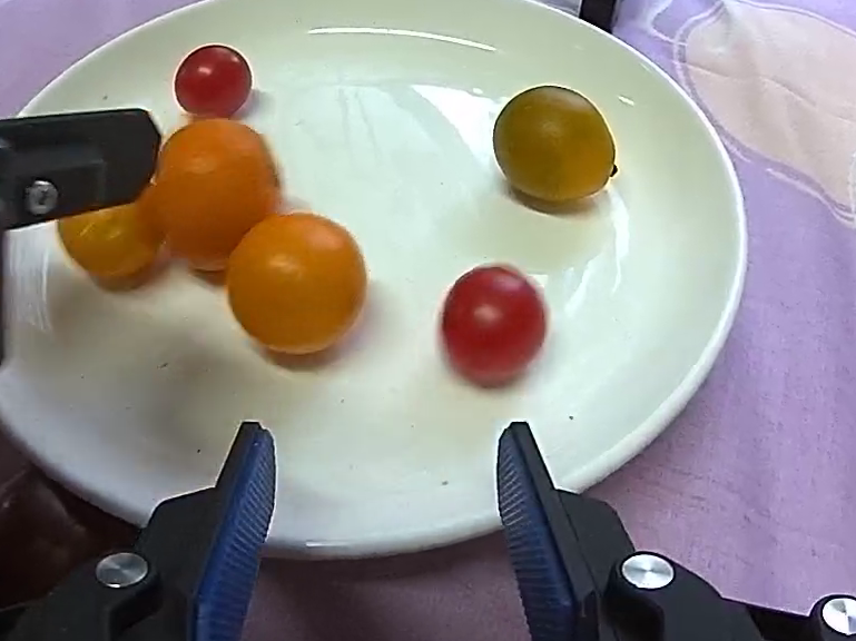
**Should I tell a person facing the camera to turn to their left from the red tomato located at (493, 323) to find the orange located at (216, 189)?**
No.

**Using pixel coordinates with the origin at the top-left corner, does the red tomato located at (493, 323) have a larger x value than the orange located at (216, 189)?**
Yes.

